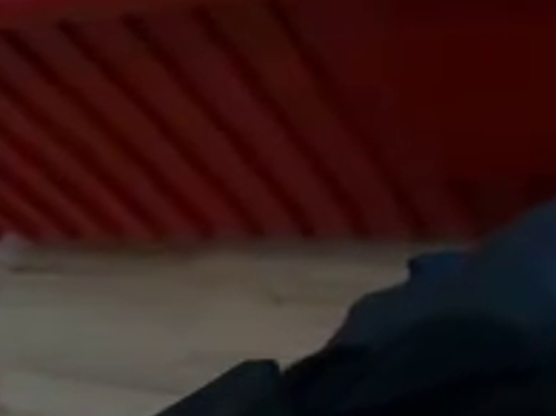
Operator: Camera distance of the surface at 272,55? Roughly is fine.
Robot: 14 in.
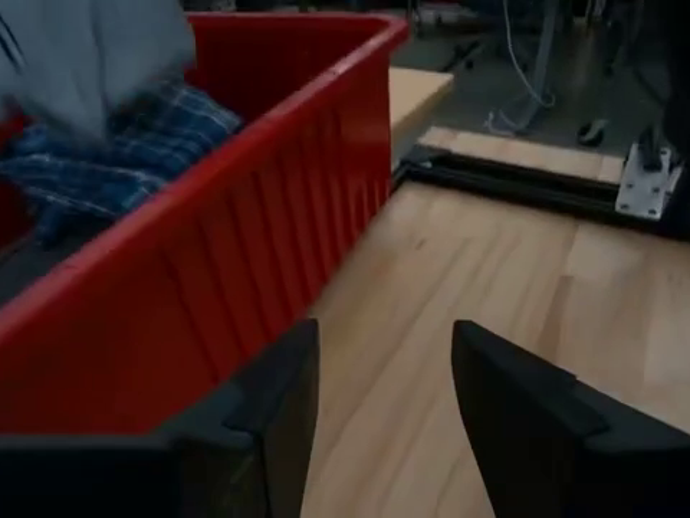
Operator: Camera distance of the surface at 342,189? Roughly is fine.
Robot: 18 in.
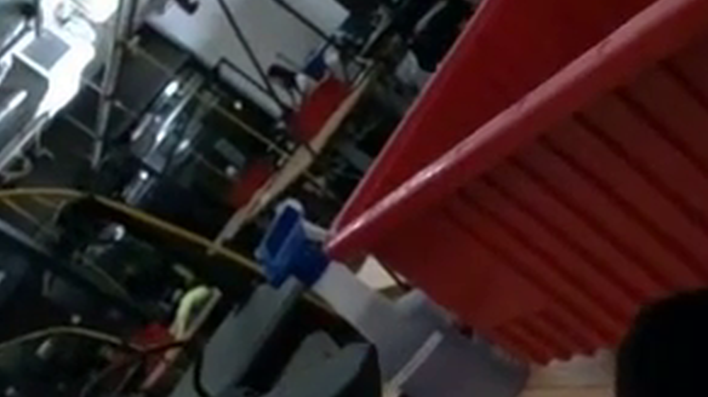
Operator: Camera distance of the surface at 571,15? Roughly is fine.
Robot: 32 in.
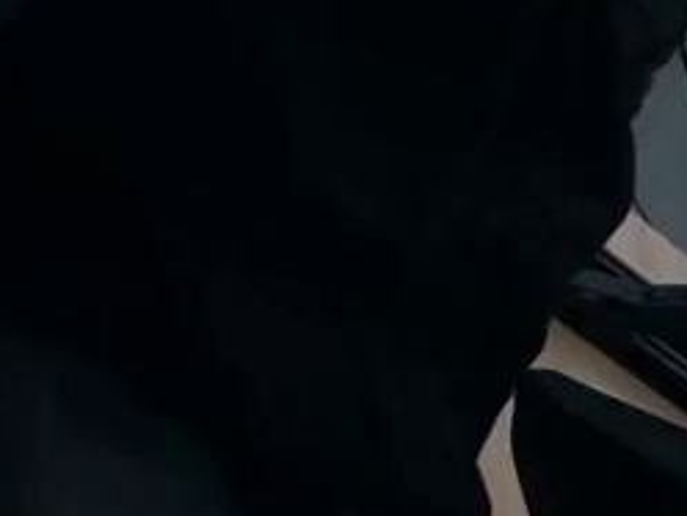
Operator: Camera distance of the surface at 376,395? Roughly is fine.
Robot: 11 in.
